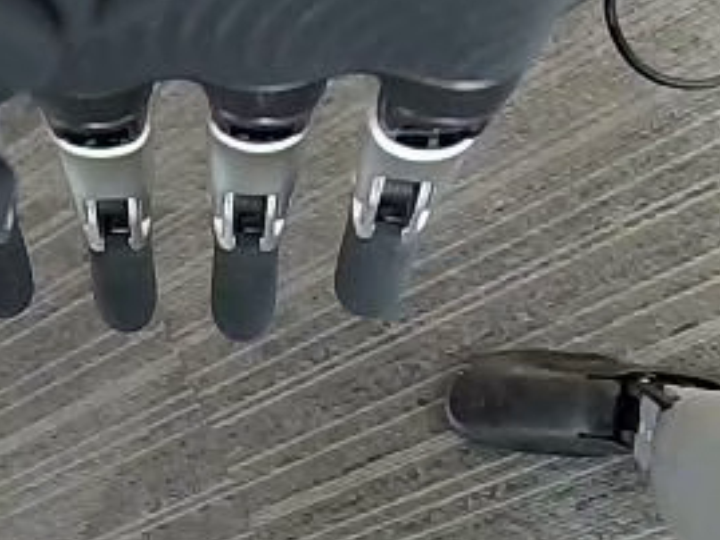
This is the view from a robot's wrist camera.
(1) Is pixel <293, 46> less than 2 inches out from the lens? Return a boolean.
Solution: False
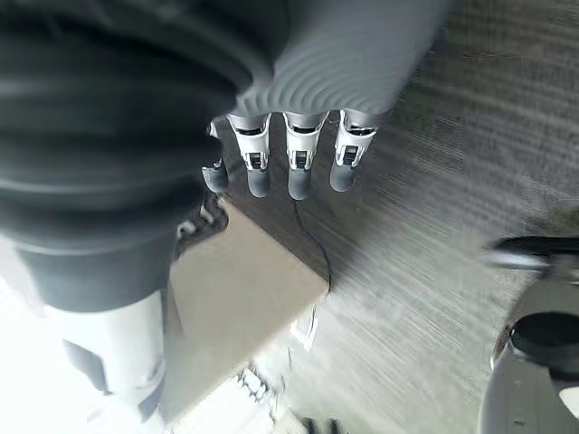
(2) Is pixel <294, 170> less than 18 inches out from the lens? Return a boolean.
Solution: True
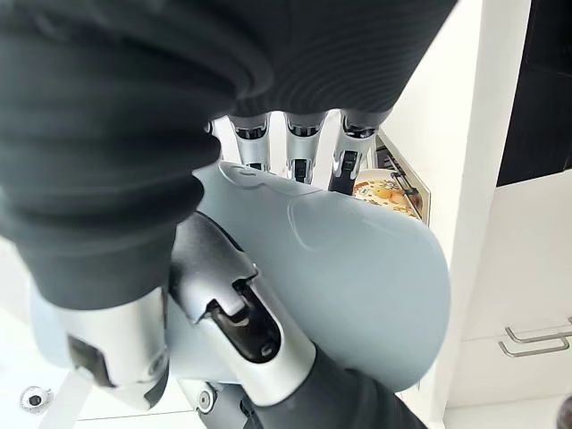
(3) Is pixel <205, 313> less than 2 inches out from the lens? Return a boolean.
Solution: False
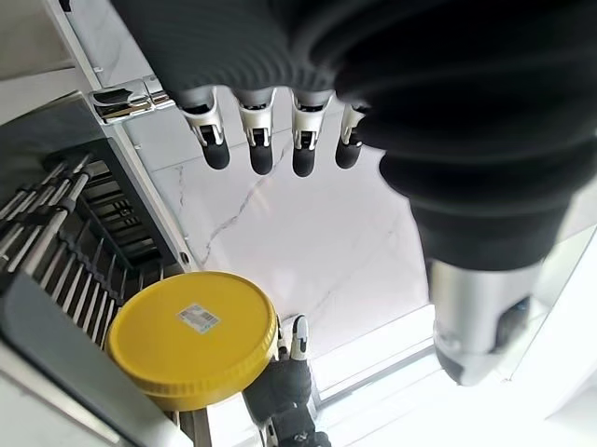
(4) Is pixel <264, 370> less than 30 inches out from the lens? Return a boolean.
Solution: True
